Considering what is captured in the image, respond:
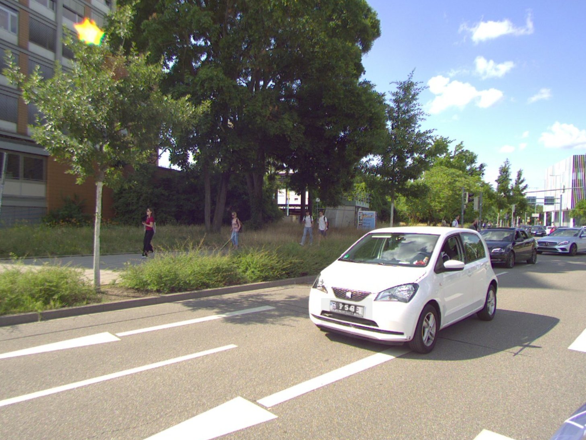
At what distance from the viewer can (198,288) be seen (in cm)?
847

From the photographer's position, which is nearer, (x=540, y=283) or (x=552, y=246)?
(x=540, y=283)

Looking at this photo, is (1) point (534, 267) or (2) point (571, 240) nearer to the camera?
(1) point (534, 267)

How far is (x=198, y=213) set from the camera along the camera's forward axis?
30.5 metres

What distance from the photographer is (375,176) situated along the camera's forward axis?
56.7ft

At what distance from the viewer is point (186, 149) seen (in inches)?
711

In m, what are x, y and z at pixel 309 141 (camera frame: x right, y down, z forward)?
(0.76, -3.62, 19.31)

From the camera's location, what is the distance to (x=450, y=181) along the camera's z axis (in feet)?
164

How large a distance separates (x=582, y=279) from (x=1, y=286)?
13960mm

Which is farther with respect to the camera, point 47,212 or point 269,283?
point 47,212

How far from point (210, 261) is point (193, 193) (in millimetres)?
22670

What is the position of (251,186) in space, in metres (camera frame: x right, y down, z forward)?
(-2.87, -2.18, 27.06)

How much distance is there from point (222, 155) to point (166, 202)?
12.7 m

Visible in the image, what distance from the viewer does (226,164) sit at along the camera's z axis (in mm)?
16970

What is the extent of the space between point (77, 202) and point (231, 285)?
19.2 m

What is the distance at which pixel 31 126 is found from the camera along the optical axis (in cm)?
716

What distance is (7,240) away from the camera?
40.2ft

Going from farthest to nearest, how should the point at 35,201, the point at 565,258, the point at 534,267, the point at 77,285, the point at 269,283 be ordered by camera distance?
the point at 35,201, the point at 565,258, the point at 534,267, the point at 269,283, the point at 77,285

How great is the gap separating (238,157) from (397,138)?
6.75 meters

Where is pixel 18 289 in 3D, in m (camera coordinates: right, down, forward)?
(-4.40, 1.06, 6.02)

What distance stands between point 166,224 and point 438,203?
120 feet

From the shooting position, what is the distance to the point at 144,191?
25.6 meters

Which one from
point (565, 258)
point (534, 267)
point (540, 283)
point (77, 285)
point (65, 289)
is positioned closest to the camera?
point (65, 289)
